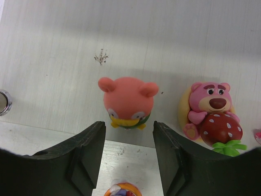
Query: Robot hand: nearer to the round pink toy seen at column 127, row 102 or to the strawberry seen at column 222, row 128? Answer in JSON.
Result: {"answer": "round pink toy"}
